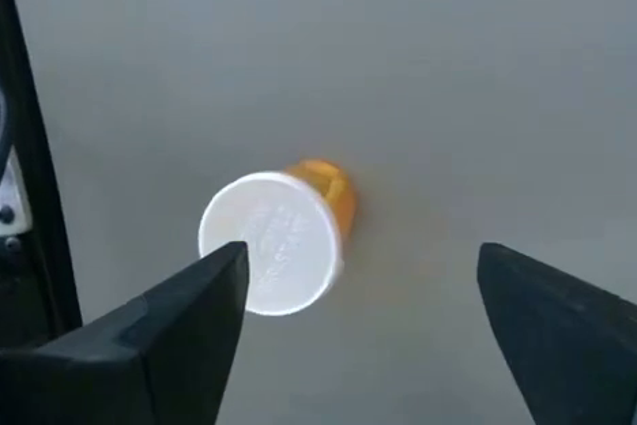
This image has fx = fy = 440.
[request] find the forward offset of the orange bottle at (281, 237) from the fingertips along the approach axis
Give it in metres. A rough figure will do. Return JSON.
[reply] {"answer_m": 0.03}
[request] In order to align with the orange bottle at (281, 237), should the arm translate left or right? Return JSON.
[reply] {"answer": "left"}
